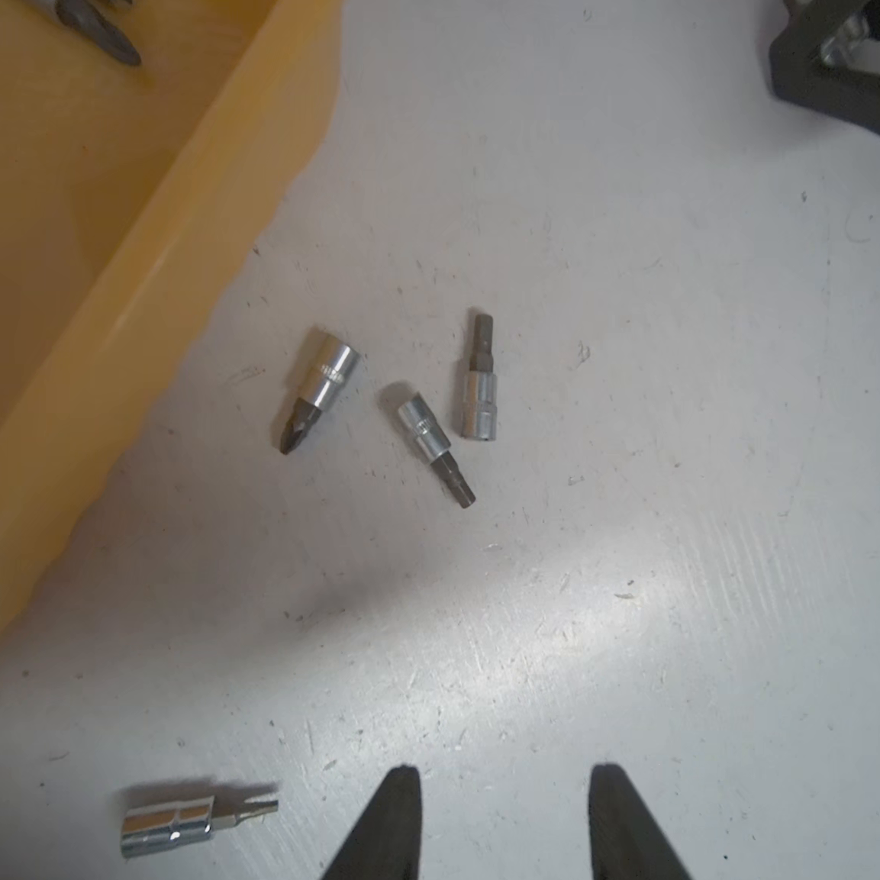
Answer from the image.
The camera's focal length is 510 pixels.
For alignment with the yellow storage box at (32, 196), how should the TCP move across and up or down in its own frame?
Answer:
left 0.108 m and up 0.088 m
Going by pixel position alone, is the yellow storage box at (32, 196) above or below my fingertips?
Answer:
above
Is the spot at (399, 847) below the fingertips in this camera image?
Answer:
yes
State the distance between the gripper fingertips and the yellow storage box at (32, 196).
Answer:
0.162 m
